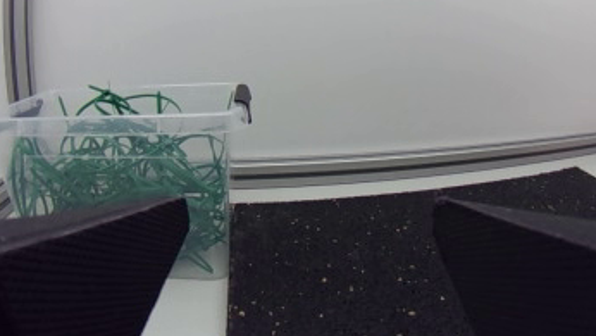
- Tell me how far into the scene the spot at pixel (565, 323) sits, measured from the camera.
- ~0.051 meters
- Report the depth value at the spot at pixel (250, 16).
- ~0.567 meters
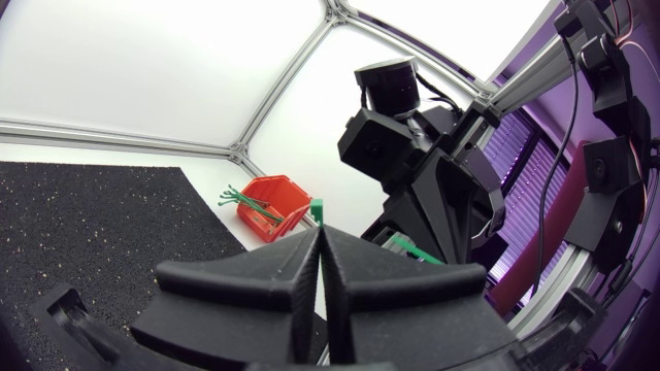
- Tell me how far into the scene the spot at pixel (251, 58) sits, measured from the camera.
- ~0.716 meters
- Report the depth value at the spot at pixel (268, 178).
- ~0.684 meters
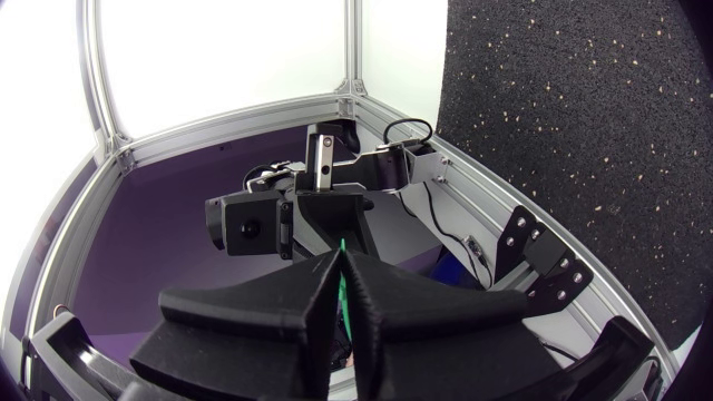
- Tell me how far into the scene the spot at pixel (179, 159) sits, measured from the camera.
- ~2.449 meters
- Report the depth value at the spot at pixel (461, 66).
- ~0.350 meters
